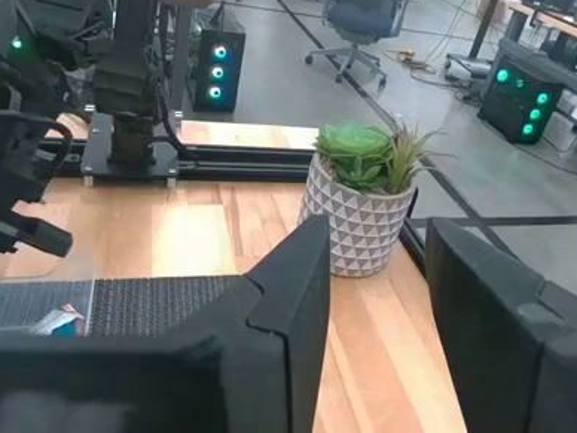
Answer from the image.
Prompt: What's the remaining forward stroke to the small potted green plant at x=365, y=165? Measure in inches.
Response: ~16.4 inches

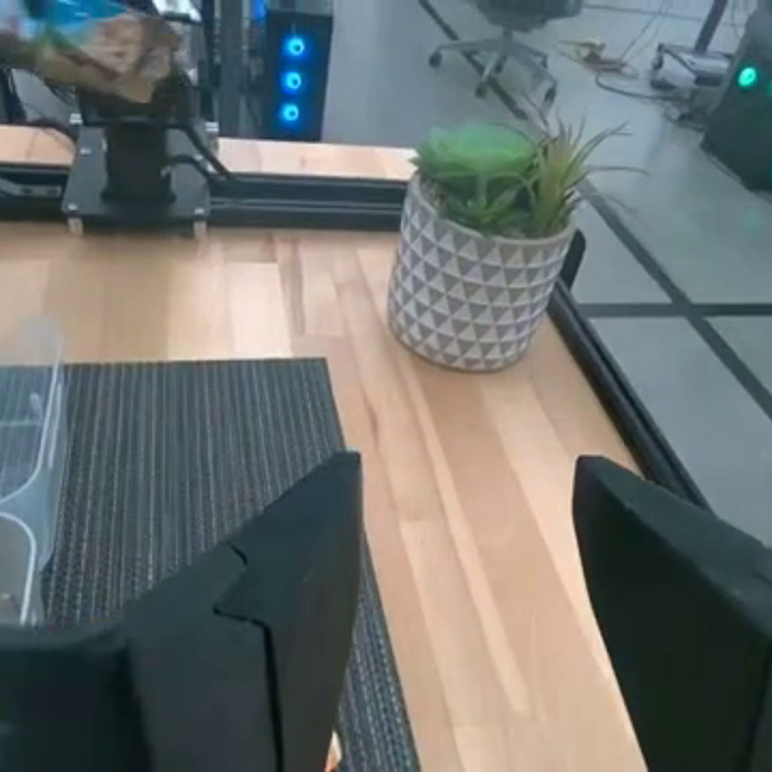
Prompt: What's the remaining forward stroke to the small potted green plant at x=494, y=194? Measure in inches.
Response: ~16.3 inches

